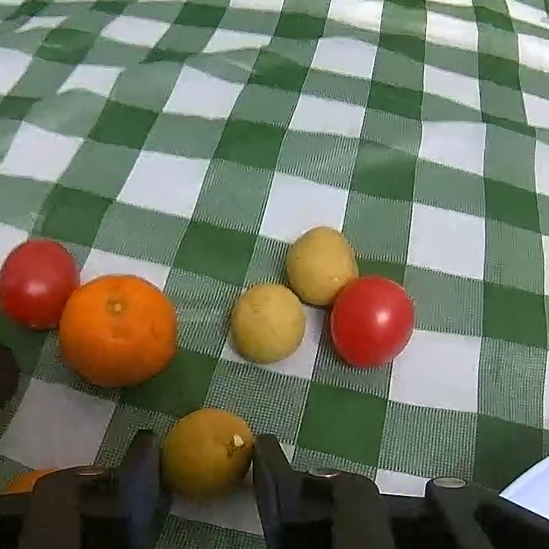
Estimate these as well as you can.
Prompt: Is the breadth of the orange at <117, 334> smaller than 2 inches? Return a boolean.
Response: true

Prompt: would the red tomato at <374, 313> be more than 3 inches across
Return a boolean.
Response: false

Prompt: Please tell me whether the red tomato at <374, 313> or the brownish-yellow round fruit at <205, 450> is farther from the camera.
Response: red tomato

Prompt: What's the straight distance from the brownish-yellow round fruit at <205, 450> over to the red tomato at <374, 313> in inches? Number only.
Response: 3

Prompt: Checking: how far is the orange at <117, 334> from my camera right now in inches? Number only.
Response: 7

